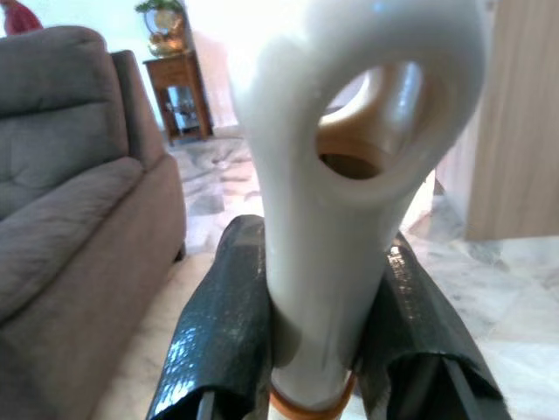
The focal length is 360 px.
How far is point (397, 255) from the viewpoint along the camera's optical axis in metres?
0.076

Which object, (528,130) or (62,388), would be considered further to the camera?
(528,130)

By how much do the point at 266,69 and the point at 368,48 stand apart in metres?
0.014

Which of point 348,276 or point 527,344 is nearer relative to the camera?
point 348,276

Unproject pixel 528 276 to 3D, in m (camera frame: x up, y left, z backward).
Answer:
(-0.215, -0.759, -1.101)

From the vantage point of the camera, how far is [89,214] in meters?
0.854

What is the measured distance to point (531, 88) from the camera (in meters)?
1.005

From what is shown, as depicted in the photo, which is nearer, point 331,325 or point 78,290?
point 331,325

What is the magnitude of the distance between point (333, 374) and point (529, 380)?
1016 mm

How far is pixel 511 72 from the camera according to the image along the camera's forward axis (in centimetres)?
98.9

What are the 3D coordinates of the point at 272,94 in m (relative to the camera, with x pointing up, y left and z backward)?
(0.016, 0.001, -0.053)

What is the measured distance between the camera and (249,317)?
0.060 meters

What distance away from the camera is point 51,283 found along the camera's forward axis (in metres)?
0.794

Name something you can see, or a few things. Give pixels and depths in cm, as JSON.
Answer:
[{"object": "broom handle", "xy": [336, 220], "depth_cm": 5.7}]

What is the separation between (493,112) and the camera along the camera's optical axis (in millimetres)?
1050

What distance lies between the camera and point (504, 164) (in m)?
1.129

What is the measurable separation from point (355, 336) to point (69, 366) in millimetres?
953

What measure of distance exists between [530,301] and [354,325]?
3.937 ft
